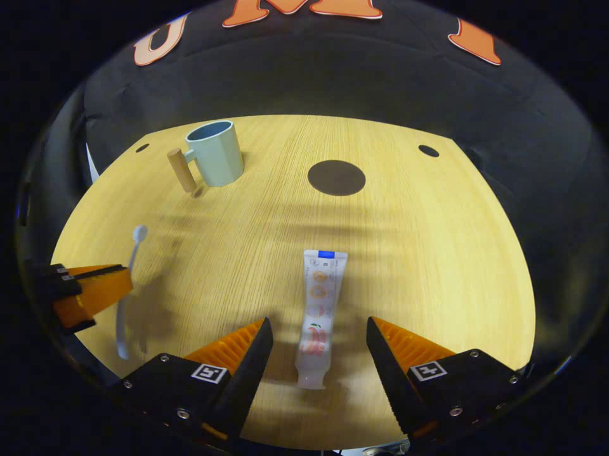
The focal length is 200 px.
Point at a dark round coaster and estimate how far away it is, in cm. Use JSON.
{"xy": [336, 177], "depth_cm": 32.3}
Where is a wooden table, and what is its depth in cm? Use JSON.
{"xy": [428, 253], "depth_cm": 24.1}
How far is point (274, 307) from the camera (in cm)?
20.0
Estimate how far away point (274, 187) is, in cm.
30.8
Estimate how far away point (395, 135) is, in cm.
43.9
